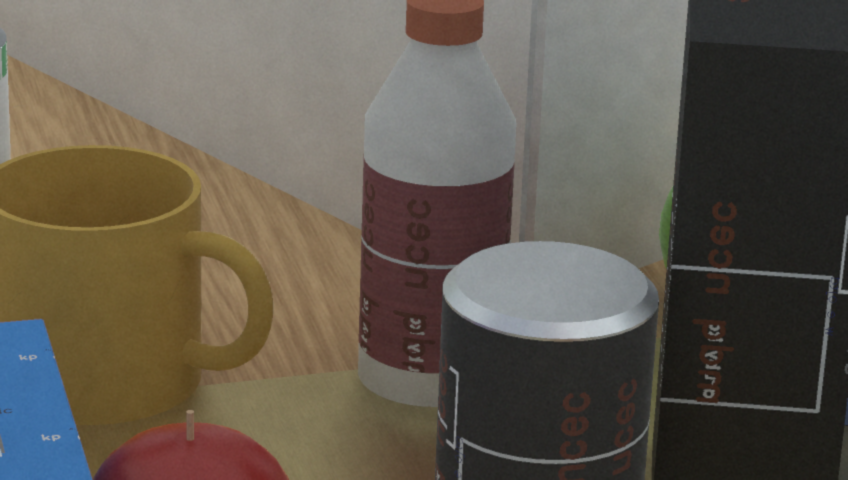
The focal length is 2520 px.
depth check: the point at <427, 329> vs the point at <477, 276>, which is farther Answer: The point at <427, 329>
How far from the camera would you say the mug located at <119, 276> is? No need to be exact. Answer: About 38 inches
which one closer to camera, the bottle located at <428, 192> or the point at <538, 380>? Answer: The point at <538, 380>
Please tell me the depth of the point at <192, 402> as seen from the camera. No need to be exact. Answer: About 40 inches
